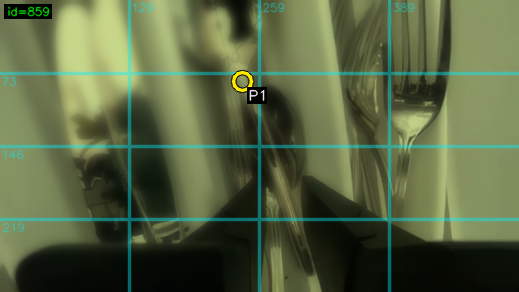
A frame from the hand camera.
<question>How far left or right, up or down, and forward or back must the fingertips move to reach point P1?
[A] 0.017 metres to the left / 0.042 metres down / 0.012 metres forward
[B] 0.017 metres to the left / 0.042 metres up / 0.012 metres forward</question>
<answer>[B]</answer>
